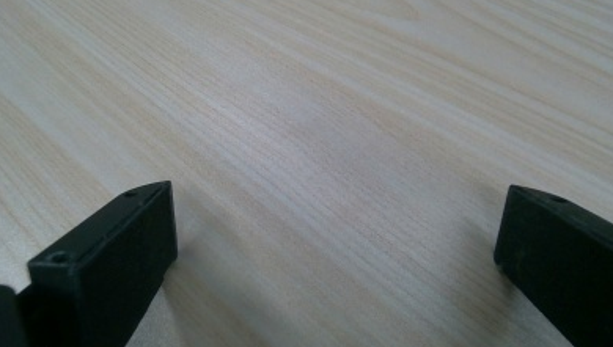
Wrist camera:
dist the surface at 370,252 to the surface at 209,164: 2.3 in
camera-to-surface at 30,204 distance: 4.1 in
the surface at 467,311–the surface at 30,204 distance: 5.2 in
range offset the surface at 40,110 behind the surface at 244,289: 1.0 in
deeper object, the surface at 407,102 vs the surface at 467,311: The surface at 407,102
